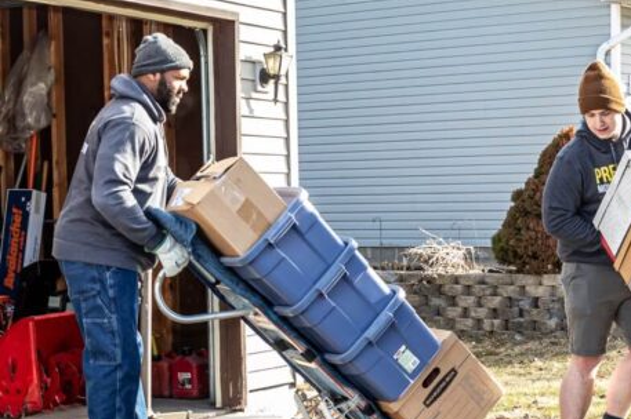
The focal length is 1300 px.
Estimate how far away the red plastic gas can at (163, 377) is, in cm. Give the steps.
Endpoints: (161, 356), (161, 398)
Real size ≈ 29.2 cm
Apparent size = 398 - 356 = 42 px
Distance = focal length × real size / apparent size = 1300 × 29.2 / 42 = 903.8 cm
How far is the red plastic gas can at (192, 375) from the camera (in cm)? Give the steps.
Endpoints: (189, 353), (189, 399)
Real size ≈ 31.5 cm
Apparent size = 399 - 353 = 46 px
Distance = focal length × real size / apparent size = 1300 × 31.5 / 46 = 890.2 cm
